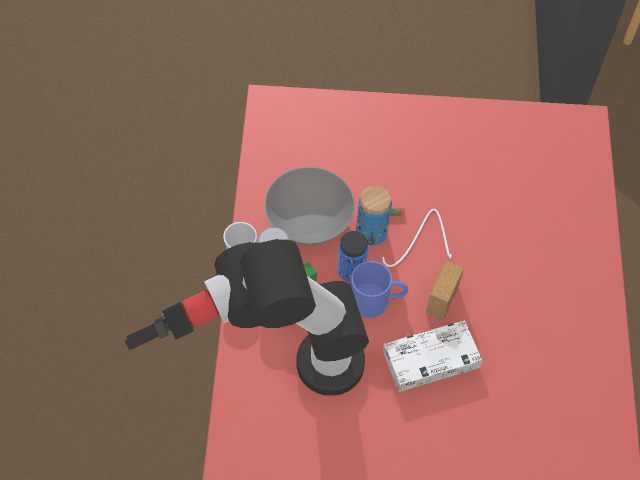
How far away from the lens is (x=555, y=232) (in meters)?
2.37

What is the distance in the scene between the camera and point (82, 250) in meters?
3.19

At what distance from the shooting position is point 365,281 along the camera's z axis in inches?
90.01

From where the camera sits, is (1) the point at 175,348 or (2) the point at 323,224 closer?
(2) the point at 323,224

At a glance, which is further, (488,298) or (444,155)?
(444,155)

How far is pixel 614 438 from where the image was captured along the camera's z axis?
7.012ft

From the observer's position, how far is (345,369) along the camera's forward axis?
2.16 metres

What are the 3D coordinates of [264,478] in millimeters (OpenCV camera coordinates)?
(-106, 453, 2081)

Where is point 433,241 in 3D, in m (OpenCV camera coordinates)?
(0.244, 0.003, 2.354)

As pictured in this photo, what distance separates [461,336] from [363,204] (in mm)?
332

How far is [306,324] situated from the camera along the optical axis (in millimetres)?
1923

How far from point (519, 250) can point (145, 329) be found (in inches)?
33.79

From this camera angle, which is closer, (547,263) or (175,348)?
(547,263)

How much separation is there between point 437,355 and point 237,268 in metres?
0.52

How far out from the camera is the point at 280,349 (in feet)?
7.28

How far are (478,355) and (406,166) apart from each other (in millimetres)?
494

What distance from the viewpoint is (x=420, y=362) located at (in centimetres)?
216.9
